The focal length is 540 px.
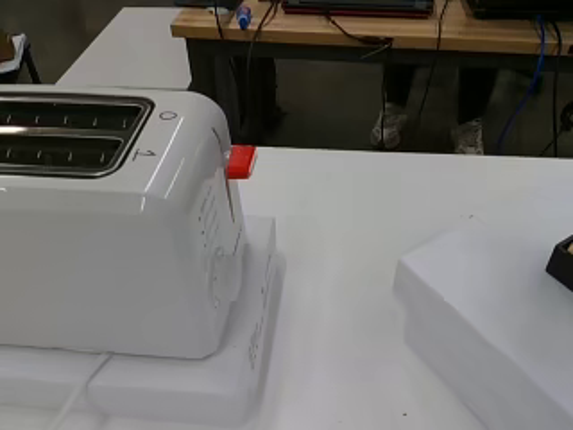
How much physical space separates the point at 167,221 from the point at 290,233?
280mm

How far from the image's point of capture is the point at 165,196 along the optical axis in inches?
14.16

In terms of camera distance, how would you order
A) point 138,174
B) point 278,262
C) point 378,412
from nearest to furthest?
point 138,174, point 378,412, point 278,262

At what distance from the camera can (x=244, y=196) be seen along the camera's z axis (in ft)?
2.24

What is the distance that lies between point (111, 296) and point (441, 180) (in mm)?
444

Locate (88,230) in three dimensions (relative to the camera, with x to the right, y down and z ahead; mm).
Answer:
(-134, 10, 366)

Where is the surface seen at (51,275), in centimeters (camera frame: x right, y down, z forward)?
(-17.2, 4.4, 39.7)

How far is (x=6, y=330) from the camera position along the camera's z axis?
44.6cm

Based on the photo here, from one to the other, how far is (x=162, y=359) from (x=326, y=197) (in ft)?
0.99

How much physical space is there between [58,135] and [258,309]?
22.1 cm

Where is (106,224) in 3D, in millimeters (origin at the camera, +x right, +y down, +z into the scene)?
(-121, 7, 363)

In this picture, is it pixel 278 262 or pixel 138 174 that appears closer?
pixel 138 174

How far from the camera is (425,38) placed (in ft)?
3.54

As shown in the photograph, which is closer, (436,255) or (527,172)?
(436,255)

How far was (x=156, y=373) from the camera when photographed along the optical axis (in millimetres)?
441

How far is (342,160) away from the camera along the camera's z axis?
0.73m

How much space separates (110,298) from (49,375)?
9.9 cm

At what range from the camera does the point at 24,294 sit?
0.41m

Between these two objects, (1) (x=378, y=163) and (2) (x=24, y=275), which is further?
(1) (x=378, y=163)

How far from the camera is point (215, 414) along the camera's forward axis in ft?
1.47

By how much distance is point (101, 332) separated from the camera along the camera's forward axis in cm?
43.2

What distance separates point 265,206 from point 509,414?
35.3 centimetres

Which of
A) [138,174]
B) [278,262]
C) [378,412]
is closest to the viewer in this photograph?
[138,174]
